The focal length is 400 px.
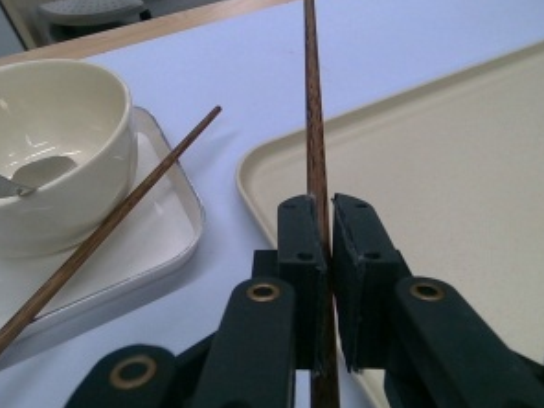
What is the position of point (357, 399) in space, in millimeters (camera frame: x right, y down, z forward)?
(36, 83, 168)

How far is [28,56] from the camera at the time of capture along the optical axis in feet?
1.399

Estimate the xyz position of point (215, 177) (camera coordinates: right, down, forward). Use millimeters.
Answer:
(-37, -17, 263)

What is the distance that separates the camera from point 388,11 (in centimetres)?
40.8

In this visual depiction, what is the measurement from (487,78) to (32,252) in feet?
1.119

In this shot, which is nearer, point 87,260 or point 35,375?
point 35,375

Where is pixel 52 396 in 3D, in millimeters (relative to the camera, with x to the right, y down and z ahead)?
(-97, 85, 177)

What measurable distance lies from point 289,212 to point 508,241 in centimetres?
17.3

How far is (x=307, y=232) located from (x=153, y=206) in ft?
0.577

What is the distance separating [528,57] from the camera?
331 millimetres

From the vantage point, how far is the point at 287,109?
308 mm

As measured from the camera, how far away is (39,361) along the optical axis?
0.188 meters

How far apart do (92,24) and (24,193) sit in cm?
178.4

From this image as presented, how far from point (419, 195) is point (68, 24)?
70.51 inches

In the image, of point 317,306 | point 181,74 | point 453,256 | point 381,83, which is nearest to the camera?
point 317,306

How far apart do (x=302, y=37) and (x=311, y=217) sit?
329mm

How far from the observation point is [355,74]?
33.5 centimetres

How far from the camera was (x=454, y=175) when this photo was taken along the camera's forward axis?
0.248 metres

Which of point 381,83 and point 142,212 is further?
point 381,83

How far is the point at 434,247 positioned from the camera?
0.215 metres

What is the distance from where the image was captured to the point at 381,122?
0.287 meters

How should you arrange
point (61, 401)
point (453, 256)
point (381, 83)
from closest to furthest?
point (61, 401), point (453, 256), point (381, 83)
